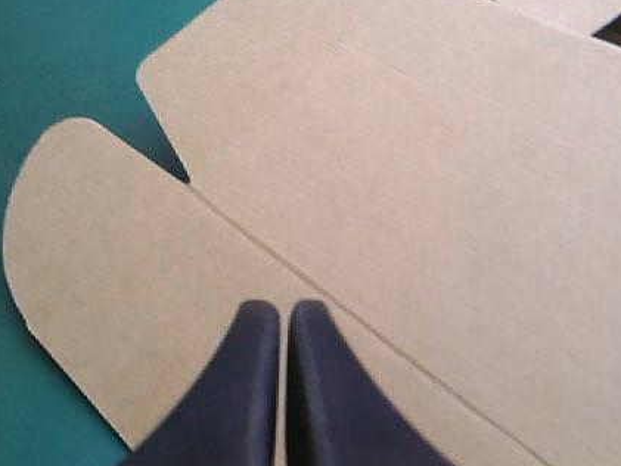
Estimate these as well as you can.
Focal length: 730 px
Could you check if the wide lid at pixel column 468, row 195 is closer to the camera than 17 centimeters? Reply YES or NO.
NO

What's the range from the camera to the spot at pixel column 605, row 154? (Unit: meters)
Close to 0.318 meters.

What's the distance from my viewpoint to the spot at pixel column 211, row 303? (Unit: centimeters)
Looks like 31.9 centimeters.

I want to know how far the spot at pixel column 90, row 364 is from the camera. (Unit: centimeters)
It's roughly 32.2 centimeters from the lens.

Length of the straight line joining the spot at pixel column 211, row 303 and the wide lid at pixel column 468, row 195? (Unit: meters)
0.121 meters or so.

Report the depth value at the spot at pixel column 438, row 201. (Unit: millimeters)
Roughly 323 millimeters from the viewpoint.

